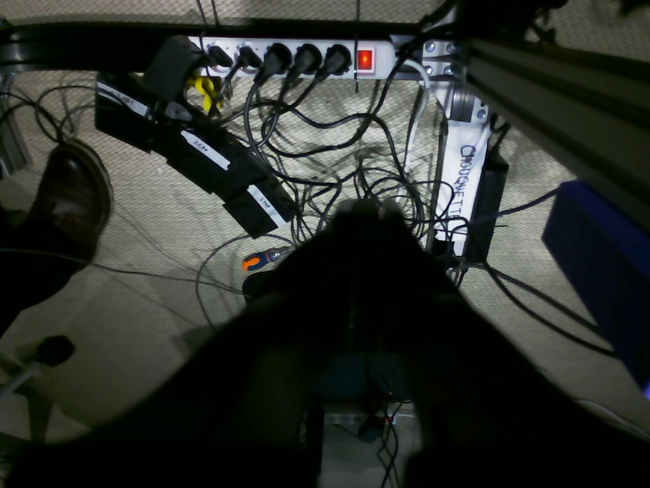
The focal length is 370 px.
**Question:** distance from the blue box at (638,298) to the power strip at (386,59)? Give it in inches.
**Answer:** 18.1 inches

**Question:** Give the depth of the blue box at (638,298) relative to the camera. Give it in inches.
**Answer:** 5.7 inches

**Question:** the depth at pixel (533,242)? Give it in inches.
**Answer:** 29.2 inches

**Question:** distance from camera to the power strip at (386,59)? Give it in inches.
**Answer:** 19.9 inches

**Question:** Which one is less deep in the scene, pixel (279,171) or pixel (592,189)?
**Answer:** Pixel (592,189)

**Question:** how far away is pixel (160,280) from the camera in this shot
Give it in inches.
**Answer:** 33.6 inches

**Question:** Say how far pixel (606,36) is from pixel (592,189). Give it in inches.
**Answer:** 20.5 inches

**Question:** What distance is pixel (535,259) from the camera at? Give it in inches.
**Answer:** 30.0 inches

